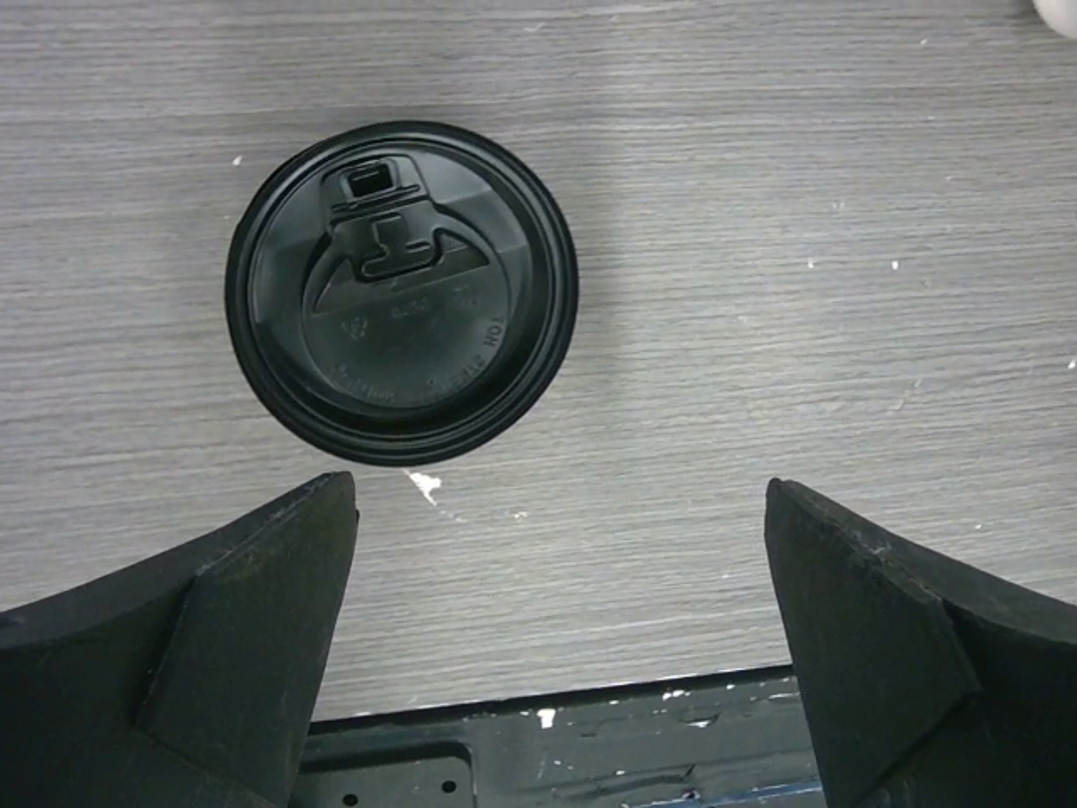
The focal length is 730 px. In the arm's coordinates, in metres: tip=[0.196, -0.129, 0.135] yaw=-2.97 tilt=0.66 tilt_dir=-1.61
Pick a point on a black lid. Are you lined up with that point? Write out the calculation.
Black lid: at (399, 293)
Going straight down, the gripper lands at: (523, 418)
Offset right in the picture ≈ -0.033 m
Offset up in the picture ≈ 0.036 m
Picture right, in the arm's axes = (cos(yaw), sin(yaw)) = (cos(-2.97), sin(-2.97)) = (-0.985, -0.171)
Picture up, in the arm's axes = (-sin(yaw), cos(yaw)) = (0.171, -0.985)
Move = offset right * picture right + offset up * picture up = -0.033 * (-0.985, -0.171) + 0.036 * (0.171, -0.985) = (0.039, -0.030) m
Target = tip + move = (0.196, -0.129) + (0.039, -0.030) = (0.235, -0.159) m
Distance to move = sqrt(0.039^2 + (-0.030)^2) = 0.049 m
Lined up (within 0.02 m)? 0.049 >= 0.02, so no
